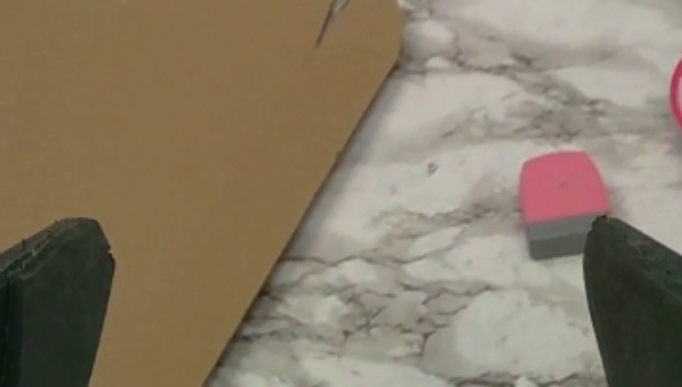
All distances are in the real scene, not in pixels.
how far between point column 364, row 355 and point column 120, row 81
Around 0.27 meters
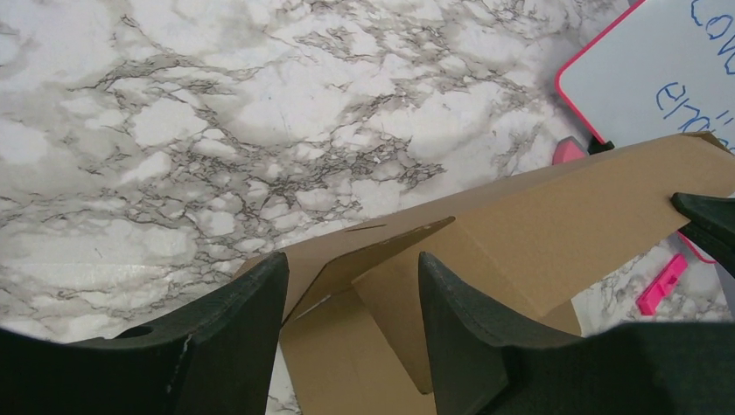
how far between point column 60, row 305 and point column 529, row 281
Around 0.31 meters
